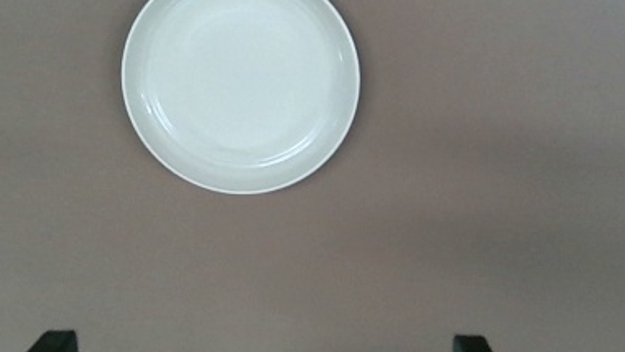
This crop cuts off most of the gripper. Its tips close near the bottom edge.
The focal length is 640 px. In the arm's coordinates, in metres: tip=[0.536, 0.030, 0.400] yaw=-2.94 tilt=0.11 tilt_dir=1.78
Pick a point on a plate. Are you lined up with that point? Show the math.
Plate: pixel (240, 69)
Going straight down, the gripper lands at: (295, 81)
Offset right in the image ≈ -0.047 m
Offset up in the image ≈ 0.012 m
Image right, in the arm's axes = (cos(yaw), sin(yaw)) = (cos(-2.94), sin(-2.94)) = (-0.980, -0.200)
Image up, in the arm's axes = (-sin(yaw), cos(yaw)) = (0.200, -0.980)
Move = offset right × image right + offset up × image up = -0.047 × (-0.980, -0.200) + 0.012 × (0.200, -0.980) = (0.048, -0.002) m
Target = tip + move = (0.536, 0.030) + (0.048, -0.002) = (0.584, 0.028) m
Length of the move = √(0.048² + (-0.002)²) = 0.048 m
Lined up (within 0.02 m)? 0.048 ≥ 0.02, so no
